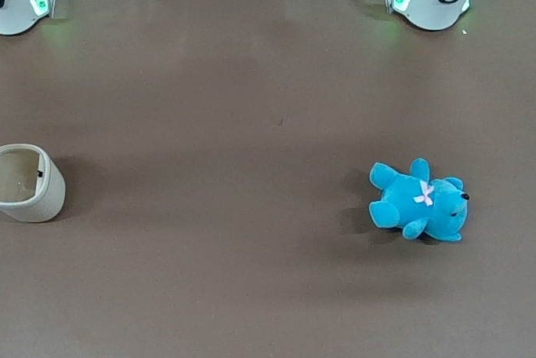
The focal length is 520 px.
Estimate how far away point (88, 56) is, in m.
1.27
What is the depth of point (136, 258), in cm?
108.7
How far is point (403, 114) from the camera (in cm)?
119.0
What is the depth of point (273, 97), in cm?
122.4
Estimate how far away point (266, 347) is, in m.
1.02
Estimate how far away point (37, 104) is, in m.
1.23
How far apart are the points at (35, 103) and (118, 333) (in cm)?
57.8
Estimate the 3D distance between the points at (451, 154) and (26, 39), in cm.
105.4
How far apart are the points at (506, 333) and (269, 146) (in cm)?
61.1
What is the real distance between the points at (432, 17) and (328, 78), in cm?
29.3
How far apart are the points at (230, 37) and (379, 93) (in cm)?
38.2
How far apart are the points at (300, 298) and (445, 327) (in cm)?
28.9
